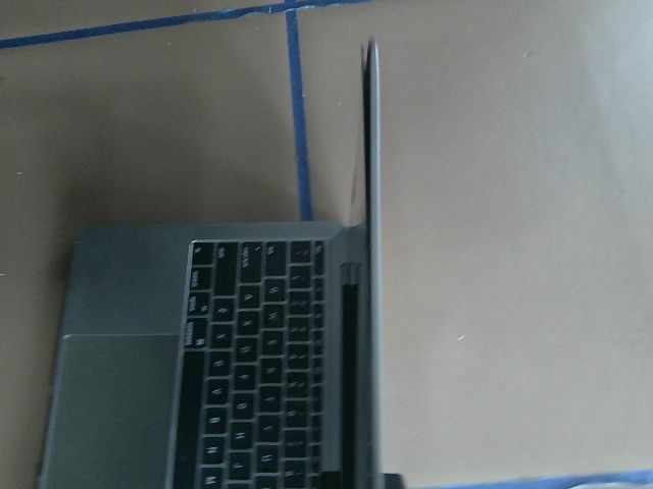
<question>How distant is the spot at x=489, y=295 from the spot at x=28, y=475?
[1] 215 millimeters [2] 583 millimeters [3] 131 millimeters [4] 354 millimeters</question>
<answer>4</answer>
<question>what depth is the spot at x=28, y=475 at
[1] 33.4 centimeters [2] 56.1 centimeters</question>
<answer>1</answer>
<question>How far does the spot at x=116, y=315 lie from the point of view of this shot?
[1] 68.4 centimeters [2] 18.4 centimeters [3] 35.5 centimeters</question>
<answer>3</answer>
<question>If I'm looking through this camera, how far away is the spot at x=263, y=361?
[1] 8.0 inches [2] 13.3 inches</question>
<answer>2</answer>
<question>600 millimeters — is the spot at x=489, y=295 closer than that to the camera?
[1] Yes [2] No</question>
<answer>1</answer>
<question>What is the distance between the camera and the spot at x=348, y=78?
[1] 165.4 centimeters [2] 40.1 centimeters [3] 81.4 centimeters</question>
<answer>2</answer>
